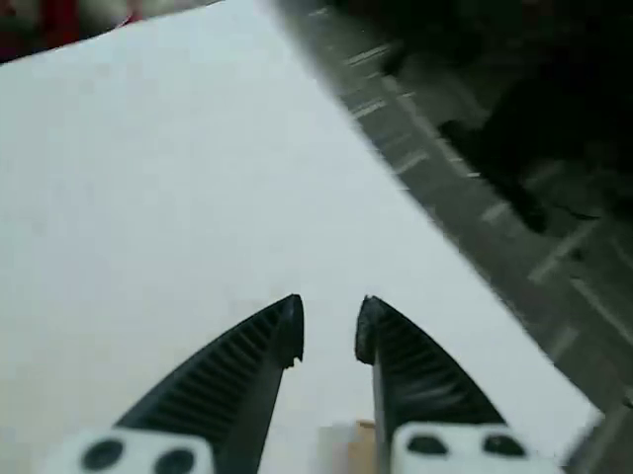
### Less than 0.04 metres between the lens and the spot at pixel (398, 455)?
no

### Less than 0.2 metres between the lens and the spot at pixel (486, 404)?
yes

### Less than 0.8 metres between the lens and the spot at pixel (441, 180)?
no

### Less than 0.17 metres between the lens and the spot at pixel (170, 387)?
yes

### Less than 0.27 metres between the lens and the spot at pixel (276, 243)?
no

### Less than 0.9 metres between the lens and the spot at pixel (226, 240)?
yes

